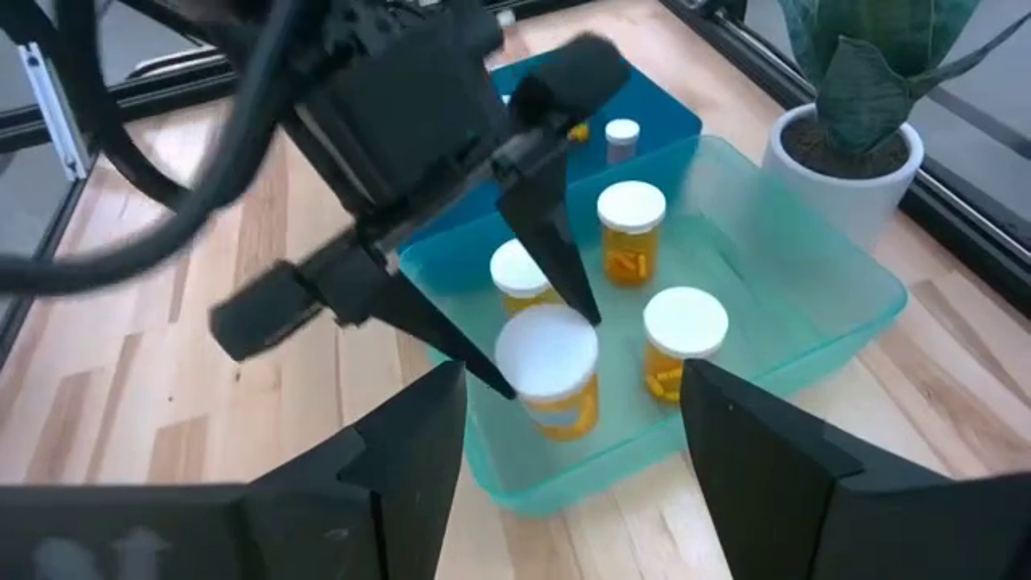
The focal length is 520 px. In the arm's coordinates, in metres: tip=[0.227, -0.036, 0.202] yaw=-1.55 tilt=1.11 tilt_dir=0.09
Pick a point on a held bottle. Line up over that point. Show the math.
Held bottle: pixel (551, 374)
Where the gripper would land: below the image
Gap right in the image ≈ -0.012 m
Gap up in the image ≈ 0.064 m
Image right, in the arm's axes = (cos(yaw), sin(yaw)) = (cos(-1.55), sin(-1.55)) = (0.021, -1.000)
Image up, in the arm's axes = (-sin(yaw), cos(yaw)) = (1.000, 0.021)
Move = gap right · image right + gap up · image up = -0.012 · (0.021, -1.000) + 0.064 · (1.000, 0.021) = (0.064, 0.013) m
Goal = tip + move = (0.227, -0.036) + (0.064, 0.013) = (0.291, -0.023) m
Length of the move = √(0.064² + 0.013²) = 0.065 m
Lined up to begin with (within 0.02 m)? 0.065 ≥ 0.02, so no
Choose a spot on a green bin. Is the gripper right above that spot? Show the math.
Green bin: pixel (838, 298)
Where the gripper would land: below the image
Gap right in the image ≈ 0.173 m
Gap up in the image ≈ 0.167 m
Image right, in the arm's axes = (cos(yaw), sin(yaw)) = (cos(-1.55), sin(-1.55)) = (0.021, -1.000)
Image up, in the arm's axes = (-sin(yaw), cos(yaw)) = (1.000, 0.021)
Move = gap right · image right + gap up · image up = 0.173 · (0.021, -1.000) + 0.167 · (1.000, 0.021) = (0.171, -0.169) m
Goal = tip + move = (0.227, -0.036) + (0.171, -0.169) = (0.398, -0.205) m
Length of the move = √(0.171² + (-0.169)²) = 0.240 m
Lined up (within 0.02 m)? 0.240 ≥ 0.02, so no
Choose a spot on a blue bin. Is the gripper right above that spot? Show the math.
Blue bin: pixel (669, 116)
Where the gripper would land: below the image
Gap right in the image ≈ 0.093 m
Gap up in the image ≈ 0.345 m
Image right, in the arm's axes = (cos(yaw), sin(yaw)) = (cos(-1.55), sin(-1.55)) = (0.021, -1.000)
Image up, in the arm's axes = (-sin(yaw), cos(yaw)) = (1.000, 0.021)
Move = gap right · image right + gap up · image up = 0.093 · (0.021, -1.000) + 0.345 · (1.000, 0.021) = (0.347, -0.086) m
Goal = tip + move = (0.227, -0.036) + (0.347, -0.086) = (0.574, -0.122) m
Length of the move = √(0.347² + (-0.086)²) = 0.357 m
Lined up (within 0.02 m)? 0.357 ≥ 0.02, so no
